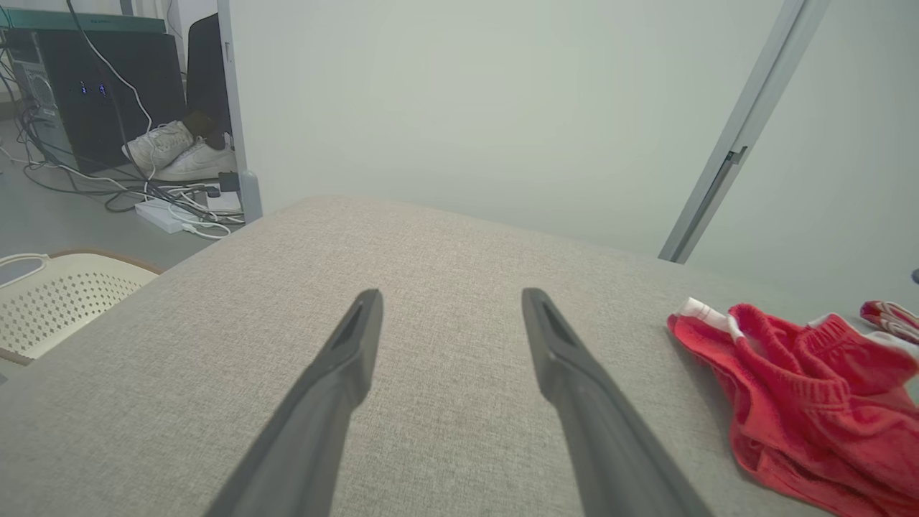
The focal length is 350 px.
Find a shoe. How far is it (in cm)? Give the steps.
Location: (158, 146)
Edges: (134, 161), (188, 132)
Span in pixels = sqrt((188 - 134)^2 + (161 - 132)^2) = 61 px
Actual span: about 21.9 cm
Depth = focal length * actual span / span in pixels = 350 * 21.9 / 61 = 125.7 cm
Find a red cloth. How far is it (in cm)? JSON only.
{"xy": [824, 424], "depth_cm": 18.0}
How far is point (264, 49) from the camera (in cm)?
71.8
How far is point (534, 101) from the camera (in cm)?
67.2
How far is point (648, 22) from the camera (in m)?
0.581
